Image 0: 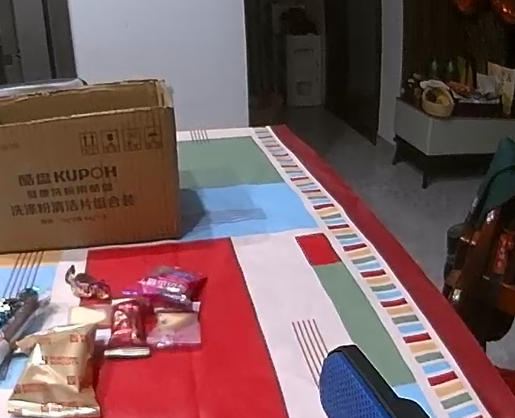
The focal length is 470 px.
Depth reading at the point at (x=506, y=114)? 243.1 cm.
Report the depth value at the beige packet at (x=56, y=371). 29.0 cm.
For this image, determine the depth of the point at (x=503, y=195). 58.9 cm.
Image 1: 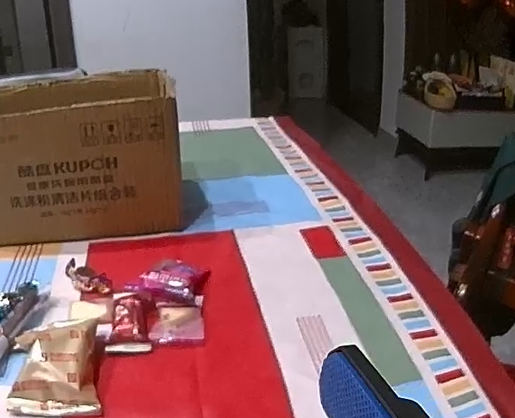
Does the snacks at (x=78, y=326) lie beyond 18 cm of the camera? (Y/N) Y.
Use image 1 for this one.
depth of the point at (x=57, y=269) 43.5 cm.
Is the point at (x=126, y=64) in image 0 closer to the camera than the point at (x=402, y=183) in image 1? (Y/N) Y.
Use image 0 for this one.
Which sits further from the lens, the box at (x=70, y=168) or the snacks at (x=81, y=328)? The box.
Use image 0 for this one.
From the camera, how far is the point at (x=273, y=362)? 35.4 cm.
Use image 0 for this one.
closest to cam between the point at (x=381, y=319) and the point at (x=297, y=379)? The point at (x=297, y=379).
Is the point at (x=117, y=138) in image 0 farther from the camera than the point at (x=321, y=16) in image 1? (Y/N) N.
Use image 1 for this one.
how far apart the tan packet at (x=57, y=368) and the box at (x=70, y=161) 22.7 cm.
